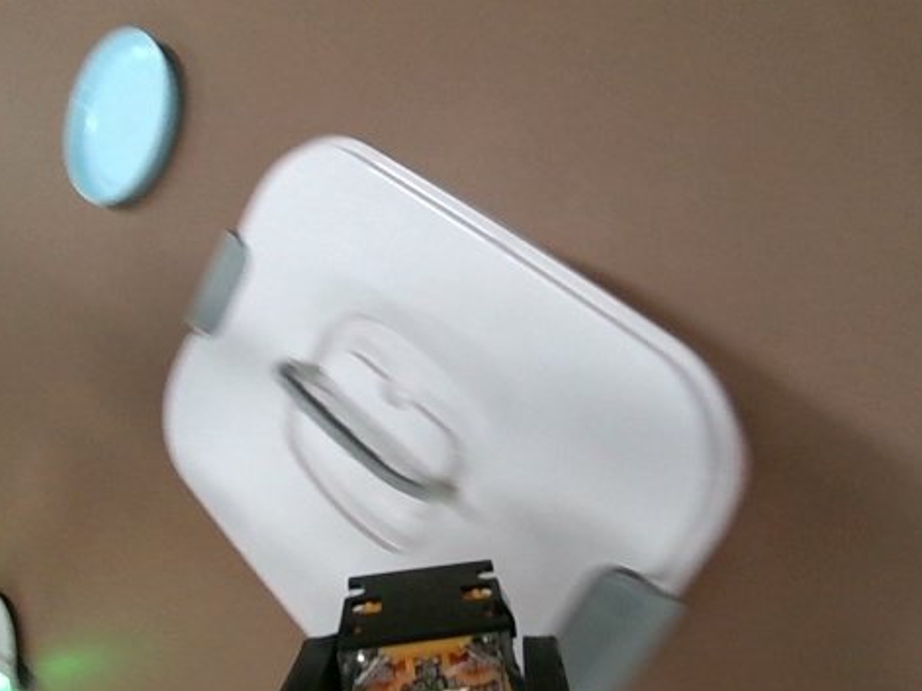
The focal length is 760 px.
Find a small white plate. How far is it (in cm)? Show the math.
Location: (126, 94)
Edges: (122, 28), (122, 202)
Apparent size = 202 − 28 = 174 px
Real size ≈ 19.0 cm
Distance = focal length × real size / apparent size = 760 × 19.0 / 174 = 83.0 cm
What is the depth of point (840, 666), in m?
0.405
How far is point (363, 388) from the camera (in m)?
0.400
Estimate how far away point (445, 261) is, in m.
0.376
